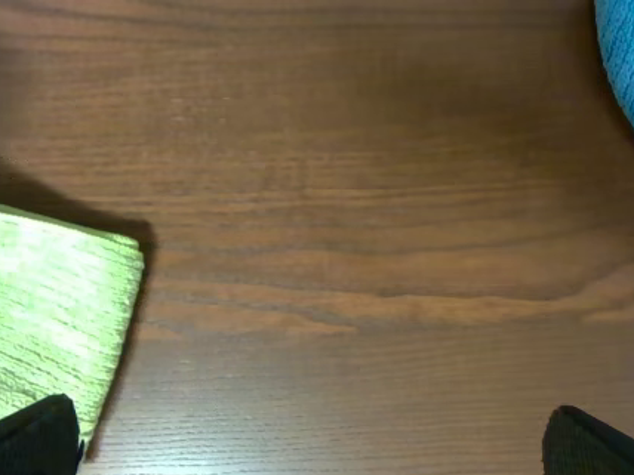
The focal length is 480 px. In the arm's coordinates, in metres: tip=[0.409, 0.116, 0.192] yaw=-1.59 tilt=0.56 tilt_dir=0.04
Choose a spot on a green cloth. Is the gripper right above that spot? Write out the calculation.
Green cloth: pixel (2, 338)
Going straight down, the gripper lands at: (321, 364)
Offset right in the picture ≈ -0.183 m
Offset up in the picture ≈ 0.015 m
Picture right, in the arm's axes = (cos(yaw), sin(yaw)) = (cos(-1.59), sin(-1.59)) = (-0.019, -1.000)
Picture up, in the arm's axes = (-sin(yaw), cos(yaw)) = (1.000, -0.019)
Move = offset right × picture right + offset up × picture up = -0.183 × (-0.019, -1.000) + 0.015 × (1.000, -0.019) = (0.018, 0.183) m
Target = tip + move = (0.409, 0.116) + (0.018, 0.183) = (0.427, 0.299) m
Distance to move = √(0.018² + 0.183²) = 0.184 m
Lined up (within 0.02 m)? 0.184 ≥ 0.02, so no
